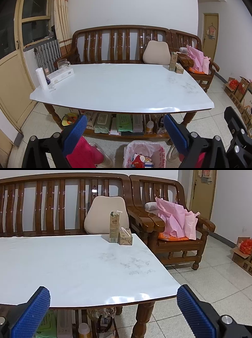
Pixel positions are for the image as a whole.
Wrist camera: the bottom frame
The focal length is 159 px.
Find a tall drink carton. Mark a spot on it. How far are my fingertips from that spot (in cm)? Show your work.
Where the fingertips would meet: pixel (116, 287), depth ≈ 12.9 cm
Tall drink carton: pixel (115, 227), depth ≈ 68.6 cm
Forward = object depth - fingertip depth = 68.6 - 12.9 = 55.7 cm
Right of the fingertips ≈ -0.1 cm
Down from the fingertips ≈ -10.7 cm
Distance = √(forward² + right² + down²) = √(55.7² + (-0.1)² + (-10.7)²) = 56.7 cm
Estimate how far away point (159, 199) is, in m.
1.375
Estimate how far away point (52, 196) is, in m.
1.485
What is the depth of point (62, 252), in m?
0.601
